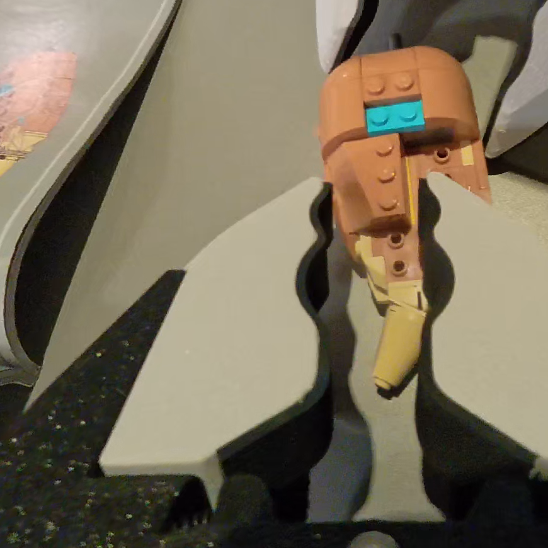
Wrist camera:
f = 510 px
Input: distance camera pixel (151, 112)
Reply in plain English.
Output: 7.9 inches.
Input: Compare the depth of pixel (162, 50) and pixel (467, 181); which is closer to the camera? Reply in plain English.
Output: Pixel (467, 181).
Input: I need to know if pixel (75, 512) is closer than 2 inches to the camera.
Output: no
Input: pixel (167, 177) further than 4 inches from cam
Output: yes
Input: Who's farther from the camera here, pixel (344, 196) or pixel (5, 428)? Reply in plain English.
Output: Pixel (5, 428), it's more distant.
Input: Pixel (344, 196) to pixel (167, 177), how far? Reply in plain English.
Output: 3.0 inches or so.
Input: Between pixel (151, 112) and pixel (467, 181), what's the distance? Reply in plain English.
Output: Just about 4.9 inches.
